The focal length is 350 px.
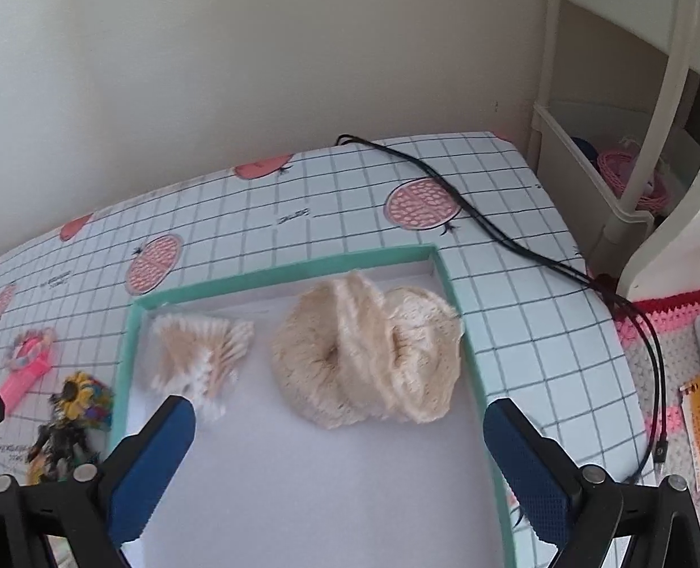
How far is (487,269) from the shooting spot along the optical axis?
232mm

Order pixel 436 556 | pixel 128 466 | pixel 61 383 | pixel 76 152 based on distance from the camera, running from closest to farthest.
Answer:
pixel 128 466
pixel 436 556
pixel 61 383
pixel 76 152

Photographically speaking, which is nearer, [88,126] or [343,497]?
[343,497]

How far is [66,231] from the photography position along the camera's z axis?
0.373 m

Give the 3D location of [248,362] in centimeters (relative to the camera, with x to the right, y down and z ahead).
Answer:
(-6.6, 5.1, 21.5)

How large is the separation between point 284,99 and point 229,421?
33.0 centimetres

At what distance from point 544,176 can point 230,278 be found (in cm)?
37.3

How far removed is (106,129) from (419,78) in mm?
387

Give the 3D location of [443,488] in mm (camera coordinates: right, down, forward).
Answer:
(51, 108, 155)

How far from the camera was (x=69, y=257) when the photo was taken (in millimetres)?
336

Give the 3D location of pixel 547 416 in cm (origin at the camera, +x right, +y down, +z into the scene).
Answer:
(11.7, 7.7, 16.9)

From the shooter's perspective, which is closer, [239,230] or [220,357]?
[220,357]

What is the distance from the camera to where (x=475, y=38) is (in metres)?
0.284

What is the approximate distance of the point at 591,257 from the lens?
28.3 centimetres

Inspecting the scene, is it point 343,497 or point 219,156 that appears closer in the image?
point 343,497

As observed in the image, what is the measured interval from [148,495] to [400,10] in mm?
403

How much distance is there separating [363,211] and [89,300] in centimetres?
28.7

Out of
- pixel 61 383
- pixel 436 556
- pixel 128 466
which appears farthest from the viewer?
pixel 61 383

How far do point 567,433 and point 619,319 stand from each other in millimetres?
93

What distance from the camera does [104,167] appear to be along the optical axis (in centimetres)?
36.8

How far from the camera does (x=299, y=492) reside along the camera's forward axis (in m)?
0.165

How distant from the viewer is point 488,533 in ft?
0.443

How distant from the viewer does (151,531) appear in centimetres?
15.2
